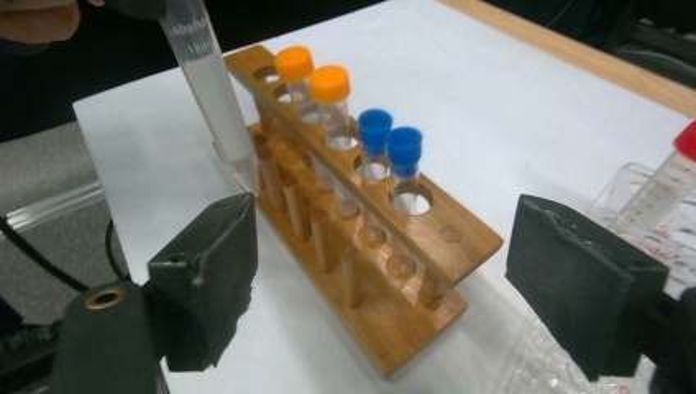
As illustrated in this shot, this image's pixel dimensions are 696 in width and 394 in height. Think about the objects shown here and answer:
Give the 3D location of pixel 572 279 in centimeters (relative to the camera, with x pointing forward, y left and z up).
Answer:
(7.2, -4.6, -1.7)

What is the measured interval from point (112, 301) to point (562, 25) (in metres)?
1.703

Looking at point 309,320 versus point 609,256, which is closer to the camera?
point 609,256

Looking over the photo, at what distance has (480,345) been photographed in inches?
8.55

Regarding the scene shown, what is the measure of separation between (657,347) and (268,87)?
241mm

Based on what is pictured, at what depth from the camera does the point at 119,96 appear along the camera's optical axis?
0.397m

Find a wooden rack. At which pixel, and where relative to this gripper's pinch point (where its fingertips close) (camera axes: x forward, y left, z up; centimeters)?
[386,278], offset (11.8, -1.6, -4.6)

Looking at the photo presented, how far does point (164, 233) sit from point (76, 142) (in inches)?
55.43

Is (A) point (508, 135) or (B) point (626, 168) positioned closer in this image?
(B) point (626, 168)

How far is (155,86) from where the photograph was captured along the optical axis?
1.334 feet

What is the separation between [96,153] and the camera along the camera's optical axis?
0.339 meters

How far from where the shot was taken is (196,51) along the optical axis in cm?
12.8

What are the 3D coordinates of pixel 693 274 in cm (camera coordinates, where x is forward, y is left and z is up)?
(17.0, -16.6, -3.8)

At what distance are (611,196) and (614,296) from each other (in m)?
0.177

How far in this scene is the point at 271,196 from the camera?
250 mm

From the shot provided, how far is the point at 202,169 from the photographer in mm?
320

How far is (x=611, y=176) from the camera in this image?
30.5 centimetres

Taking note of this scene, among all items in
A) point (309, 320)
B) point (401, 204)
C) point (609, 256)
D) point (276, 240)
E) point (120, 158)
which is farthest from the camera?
point (120, 158)
